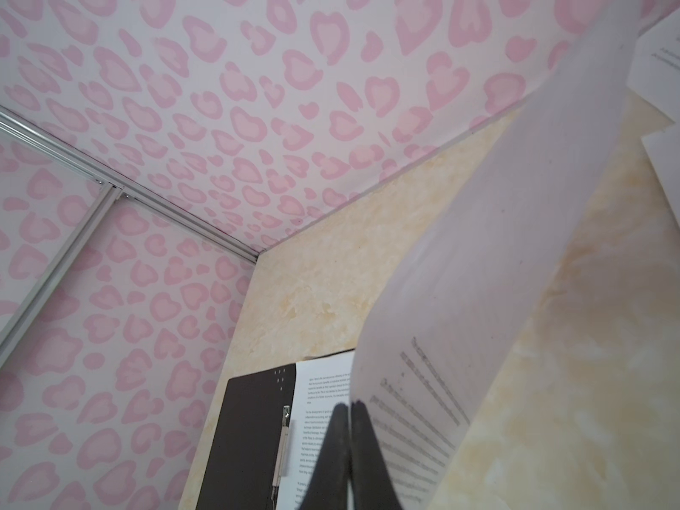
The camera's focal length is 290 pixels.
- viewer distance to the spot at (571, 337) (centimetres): 25
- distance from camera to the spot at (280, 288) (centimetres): 69
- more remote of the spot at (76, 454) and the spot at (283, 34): spot at (76, 454)
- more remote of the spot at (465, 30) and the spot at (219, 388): spot at (219, 388)
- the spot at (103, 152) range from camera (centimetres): 69
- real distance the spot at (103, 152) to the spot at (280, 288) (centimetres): 51
